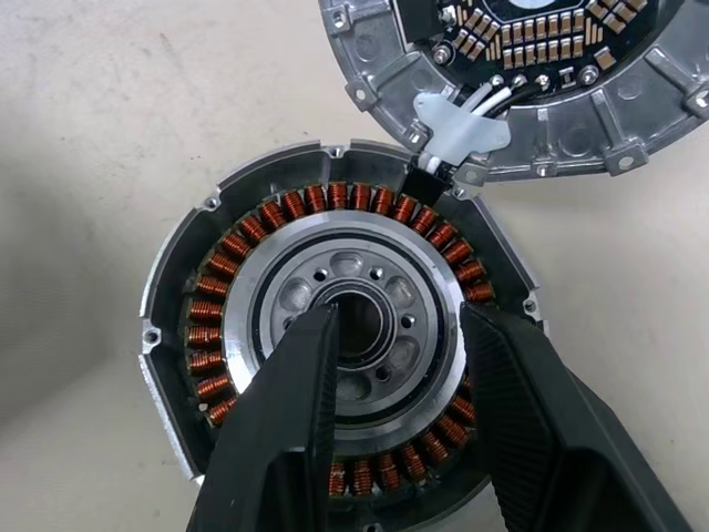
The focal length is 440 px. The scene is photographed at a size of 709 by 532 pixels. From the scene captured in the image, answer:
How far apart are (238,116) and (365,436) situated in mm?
110

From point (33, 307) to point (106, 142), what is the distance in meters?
0.056

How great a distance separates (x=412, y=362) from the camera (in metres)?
0.109

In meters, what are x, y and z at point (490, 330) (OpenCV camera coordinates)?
(0.025, 0.012, 0.080)

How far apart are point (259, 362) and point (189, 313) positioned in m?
0.021

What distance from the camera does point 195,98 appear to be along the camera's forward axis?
0.490 ft

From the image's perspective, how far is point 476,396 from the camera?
0.285 feet

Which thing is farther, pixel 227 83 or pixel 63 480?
pixel 227 83

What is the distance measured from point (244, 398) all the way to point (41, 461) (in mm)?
85

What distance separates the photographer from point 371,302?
0.108 m

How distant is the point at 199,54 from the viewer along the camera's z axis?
0.155 meters

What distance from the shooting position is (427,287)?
0.113m

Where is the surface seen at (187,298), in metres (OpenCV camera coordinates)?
(-0.040, 0.008, 0.108)

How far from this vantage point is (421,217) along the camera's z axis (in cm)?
11.9

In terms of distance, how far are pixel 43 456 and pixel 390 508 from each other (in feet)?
0.295

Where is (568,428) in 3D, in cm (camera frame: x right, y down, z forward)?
(3.0, 2.2, 5.9)

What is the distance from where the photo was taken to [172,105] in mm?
147

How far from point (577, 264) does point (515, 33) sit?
3.26 inches

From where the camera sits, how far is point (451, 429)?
0.346 ft

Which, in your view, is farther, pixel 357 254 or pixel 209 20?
pixel 209 20
